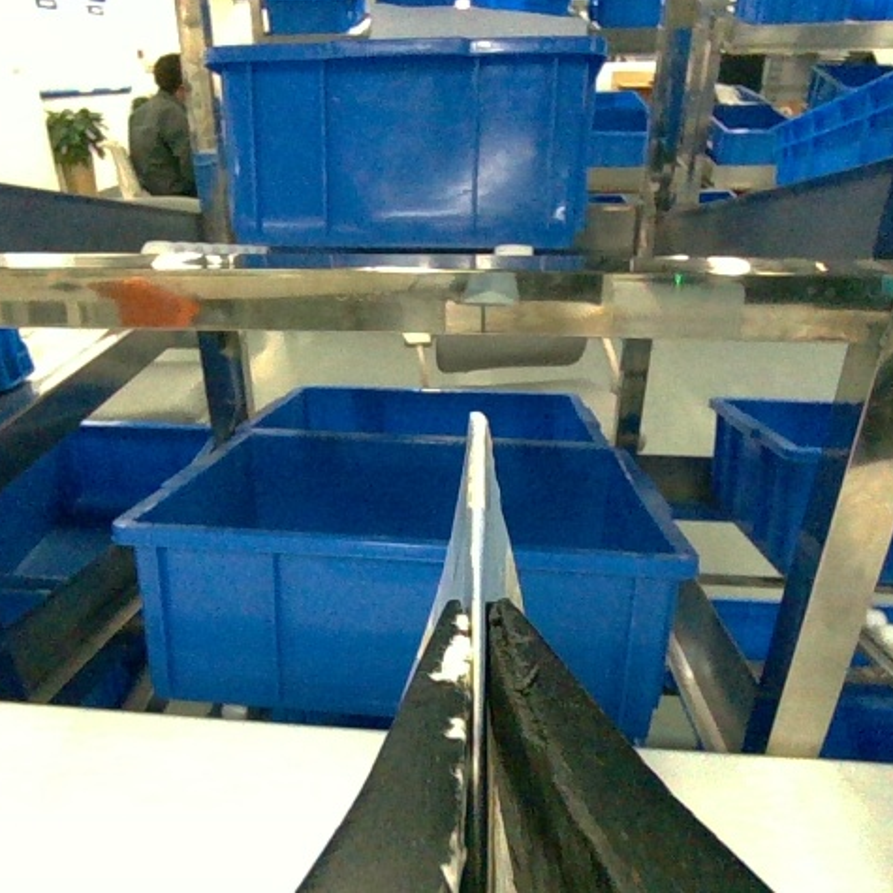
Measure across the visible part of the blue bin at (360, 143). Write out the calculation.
Physical size ≈ 31.8 cm
Edge pixels: (226, 143), (585, 143)
Apparent size = 585 - 226 = 359 px
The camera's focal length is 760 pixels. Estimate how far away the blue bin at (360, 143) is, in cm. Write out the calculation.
Distance = focal length · physical size / apparent size = 760 · 31.8 / 359 = 67.3 cm
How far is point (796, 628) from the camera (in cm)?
49.8
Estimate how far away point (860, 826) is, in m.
0.490
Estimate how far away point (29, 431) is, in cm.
75.9
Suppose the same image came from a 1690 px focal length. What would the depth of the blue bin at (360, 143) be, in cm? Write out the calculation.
Distance = focal length · physical size / apparent size = 1690 · 31.8 / 359 = 149.7 cm
